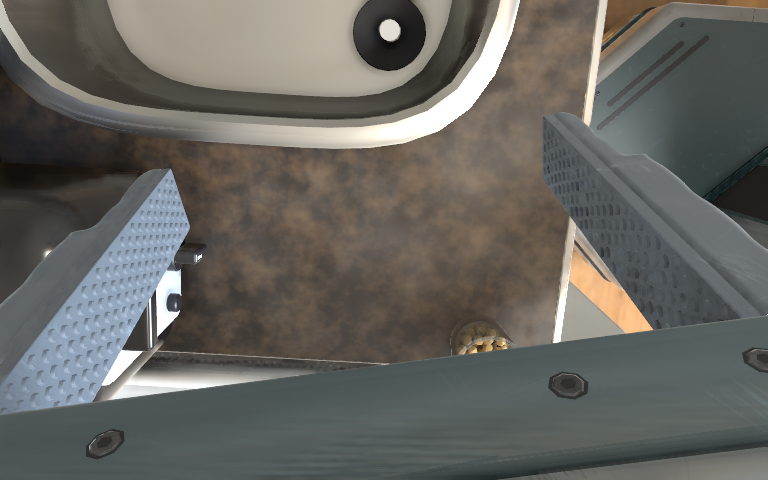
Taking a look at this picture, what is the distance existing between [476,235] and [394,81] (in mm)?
209

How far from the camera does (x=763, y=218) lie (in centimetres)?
94.6

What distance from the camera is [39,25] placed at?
477 millimetres

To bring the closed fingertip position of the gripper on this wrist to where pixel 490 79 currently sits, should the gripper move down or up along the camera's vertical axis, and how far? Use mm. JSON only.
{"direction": "up", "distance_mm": 100}

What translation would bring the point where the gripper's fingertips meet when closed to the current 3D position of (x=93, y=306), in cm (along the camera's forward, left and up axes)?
(-6.7, 6.1, -3.9)

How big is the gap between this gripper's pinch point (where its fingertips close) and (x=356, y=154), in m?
0.258

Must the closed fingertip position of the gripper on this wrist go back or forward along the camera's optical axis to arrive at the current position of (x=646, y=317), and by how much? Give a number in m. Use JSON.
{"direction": "back", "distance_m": 0.073}

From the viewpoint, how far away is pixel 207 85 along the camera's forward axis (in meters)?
0.595

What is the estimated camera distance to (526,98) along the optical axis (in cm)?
45.2

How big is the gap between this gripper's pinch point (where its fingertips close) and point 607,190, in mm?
89

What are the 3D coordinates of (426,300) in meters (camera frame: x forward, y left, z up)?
(0.488, -0.036, -0.051)

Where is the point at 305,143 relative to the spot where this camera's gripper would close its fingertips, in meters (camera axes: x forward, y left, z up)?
(0.250, 0.053, 0.052)

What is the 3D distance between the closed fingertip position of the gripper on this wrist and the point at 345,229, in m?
0.269

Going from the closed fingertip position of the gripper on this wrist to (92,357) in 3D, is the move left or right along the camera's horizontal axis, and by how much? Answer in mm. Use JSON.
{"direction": "left", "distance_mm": 60}

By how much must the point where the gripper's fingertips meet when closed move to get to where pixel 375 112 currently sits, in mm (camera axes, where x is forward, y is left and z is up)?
(308, -1, 89)

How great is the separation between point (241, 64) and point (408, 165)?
246 millimetres

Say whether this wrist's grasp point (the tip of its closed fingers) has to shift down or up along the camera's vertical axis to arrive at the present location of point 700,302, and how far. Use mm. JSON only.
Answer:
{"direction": "down", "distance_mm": 35}

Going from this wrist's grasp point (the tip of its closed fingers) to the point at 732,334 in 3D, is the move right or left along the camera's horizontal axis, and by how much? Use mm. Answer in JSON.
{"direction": "right", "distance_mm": 54}

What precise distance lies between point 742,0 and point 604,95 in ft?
1.665

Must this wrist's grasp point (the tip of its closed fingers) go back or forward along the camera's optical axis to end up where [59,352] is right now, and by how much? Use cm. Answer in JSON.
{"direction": "back", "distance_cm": 8.3}
